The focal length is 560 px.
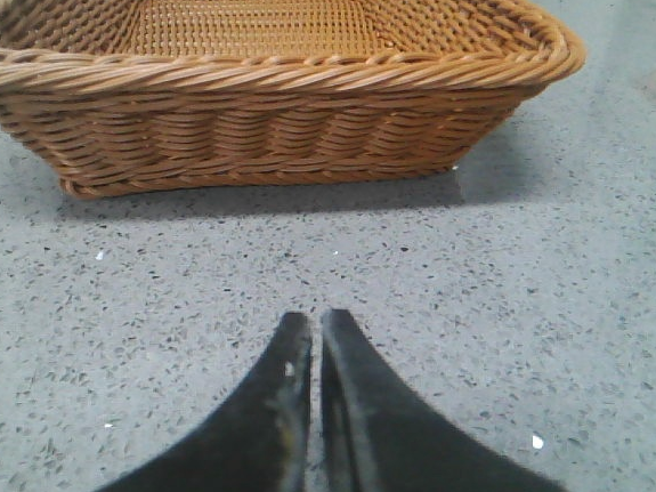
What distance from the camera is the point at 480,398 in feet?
0.540

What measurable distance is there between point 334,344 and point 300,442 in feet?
0.096

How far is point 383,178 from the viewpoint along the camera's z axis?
0.253 m

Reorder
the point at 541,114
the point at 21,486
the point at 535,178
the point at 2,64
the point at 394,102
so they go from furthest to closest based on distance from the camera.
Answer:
the point at 541,114, the point at 535,178, the point at 394,102, the point at 2,64, the point at 21,486

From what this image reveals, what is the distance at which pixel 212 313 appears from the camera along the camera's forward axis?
0.609 ft

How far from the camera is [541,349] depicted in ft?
0.592

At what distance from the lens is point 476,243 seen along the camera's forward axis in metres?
0.222

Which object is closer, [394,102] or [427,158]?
[394,102]

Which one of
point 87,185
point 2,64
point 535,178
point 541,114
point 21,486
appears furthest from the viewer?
point 541,114

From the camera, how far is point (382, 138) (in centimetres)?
22.4

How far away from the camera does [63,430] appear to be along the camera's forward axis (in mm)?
150

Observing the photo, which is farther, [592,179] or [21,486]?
[592,179]

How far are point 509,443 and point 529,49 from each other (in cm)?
15.9

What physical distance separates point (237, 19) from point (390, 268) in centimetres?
26.7

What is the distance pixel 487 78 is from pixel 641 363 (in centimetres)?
10.4

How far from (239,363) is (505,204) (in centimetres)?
13.7

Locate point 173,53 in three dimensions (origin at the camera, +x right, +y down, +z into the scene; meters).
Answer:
(-0.096, -0.120, 0.343)

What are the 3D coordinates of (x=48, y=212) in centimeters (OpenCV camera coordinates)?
(-11.2, -1.3, 22.4)

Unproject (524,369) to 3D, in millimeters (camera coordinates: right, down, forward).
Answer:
(59, 37, 174)

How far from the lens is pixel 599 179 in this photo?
10.38 inches

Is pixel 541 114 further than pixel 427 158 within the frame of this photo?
Yes

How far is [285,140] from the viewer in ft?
0.708

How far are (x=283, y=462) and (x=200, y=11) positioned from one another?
405 millimetres
